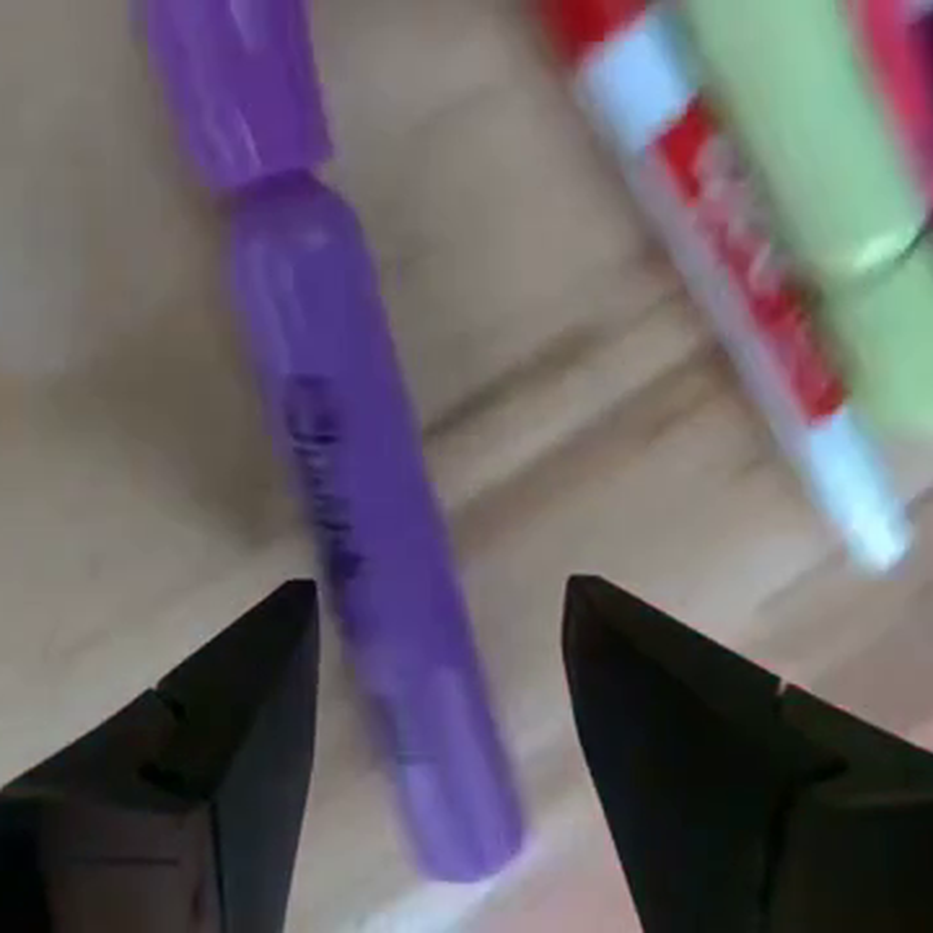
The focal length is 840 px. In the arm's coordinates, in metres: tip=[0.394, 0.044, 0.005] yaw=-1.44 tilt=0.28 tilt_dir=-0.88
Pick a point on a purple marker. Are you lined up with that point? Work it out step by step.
Purple marker: pixel (231, 47)
Where the gripper would land: (451, 605)
Offset right in the image: about -0.027 m
Offset up in the image: about 0.066 m
Image right, in the arm's axes = (cos(yaw), sin(yaw)) = (cos(-1.44), sin(-1.44)) = (0.130, -0.991)
Image up, in the arm's axes = (-sin(yaw), cos(yaw)) = (0.991, 0.130)
Move = offset right * image right + offset up * image up = -0.027 * (0.130, -0.991) + 0.066 * (0.991, 0.130) = (0.062, 0.035) m
Goal = tip + move = (0.394, 0.044) + (0.062, 0.035) = (0.456, 0.079) m
Length of the move = sqrt(0.062^2 + 0.035^2) = 0.071 m
Lined up (within 0.02 m)? 0.071 >= 0.02, so no
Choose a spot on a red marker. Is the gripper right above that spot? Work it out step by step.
Red marker: pixel (618, 40)
Where the gripper would land: (451, 605)
Offset right in the image: about 0.018 m
Offset up in the image: about 0.069 m
Image right, in the arm's axes = (cos(yaw), sin(yaw)) = (cos(-1.44), sin(-1.44)) = (0.130, -0.991)
Image up, in the arm's axes = (-sin(yaw), cos(yaw)) = (0.991, 0.130)
Move = offset right * image right + offset up * image up = 0.018 * (0.130, -0.991) + 0.069 * (0.991, 0.130) = (0.071, -0.009) m
Goal = tip + move = (0.394, 0.044) + (0.071, -0.009) = (0.465, 0.035) m
Length of the move = sqrt(0.071^2 + (-0.009)^2) = 0.072 m
Lined up (within 0.02 m)? 0.072 >= 0.02, so no
